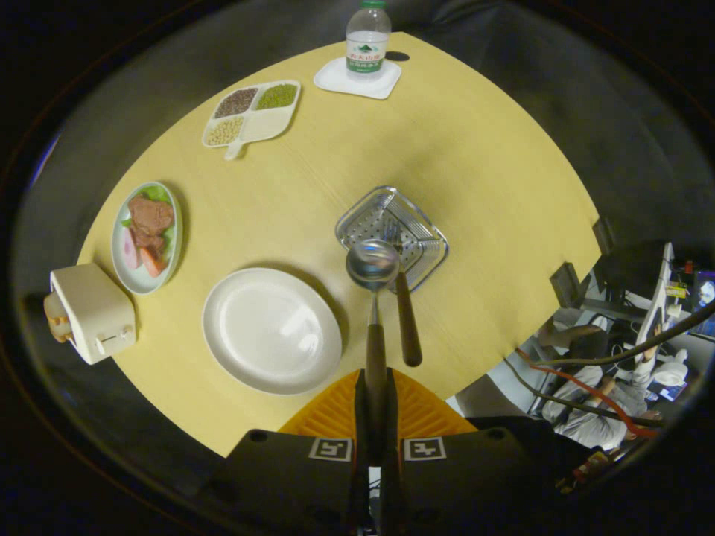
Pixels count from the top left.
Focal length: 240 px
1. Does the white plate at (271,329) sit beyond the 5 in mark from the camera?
Yes
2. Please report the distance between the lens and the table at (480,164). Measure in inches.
Approx. 12.5 in
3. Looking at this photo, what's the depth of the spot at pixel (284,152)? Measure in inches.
Approx. 12.6 in
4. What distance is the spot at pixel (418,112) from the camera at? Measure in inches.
Approx. 12.5 in
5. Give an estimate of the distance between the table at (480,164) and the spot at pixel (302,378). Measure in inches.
Approx. 18.4 in
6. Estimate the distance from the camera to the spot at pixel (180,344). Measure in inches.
Approx. 12.9 in
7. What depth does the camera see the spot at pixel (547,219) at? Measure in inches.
Approx. 12.6 in
